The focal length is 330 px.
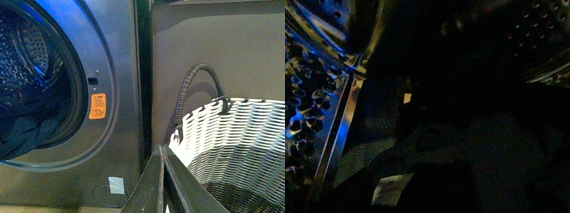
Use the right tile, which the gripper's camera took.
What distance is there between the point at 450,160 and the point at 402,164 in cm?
4.1

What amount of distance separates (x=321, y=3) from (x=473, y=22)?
0.603ft

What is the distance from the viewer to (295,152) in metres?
0.324

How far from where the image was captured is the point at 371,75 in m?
0.462

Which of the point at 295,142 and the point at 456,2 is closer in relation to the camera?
the point at 295,142

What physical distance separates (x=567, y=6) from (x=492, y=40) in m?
0.111

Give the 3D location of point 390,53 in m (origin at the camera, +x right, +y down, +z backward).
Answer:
(-0.047, -0.071, -0.447)

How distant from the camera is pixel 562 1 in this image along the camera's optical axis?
1.388 feet

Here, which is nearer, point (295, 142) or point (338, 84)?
point (295, 142)

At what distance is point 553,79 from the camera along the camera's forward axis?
1.535ft

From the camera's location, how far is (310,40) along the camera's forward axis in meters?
0.433

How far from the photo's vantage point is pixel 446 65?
454 mm

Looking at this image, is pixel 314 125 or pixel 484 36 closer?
pixel 314 125

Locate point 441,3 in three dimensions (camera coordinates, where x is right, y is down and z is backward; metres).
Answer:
(0.018, -0.127, -0.409)

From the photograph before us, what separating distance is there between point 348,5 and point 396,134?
165 millimetres

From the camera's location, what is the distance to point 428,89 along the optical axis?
0.457 m

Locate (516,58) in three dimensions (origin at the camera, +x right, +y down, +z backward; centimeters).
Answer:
(13.3, -7.3, -47.8)

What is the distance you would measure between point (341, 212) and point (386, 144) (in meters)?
0.278

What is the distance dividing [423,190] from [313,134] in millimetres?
180

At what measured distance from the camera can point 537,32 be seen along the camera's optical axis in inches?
17.77

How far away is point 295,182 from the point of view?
30.8 centimetres
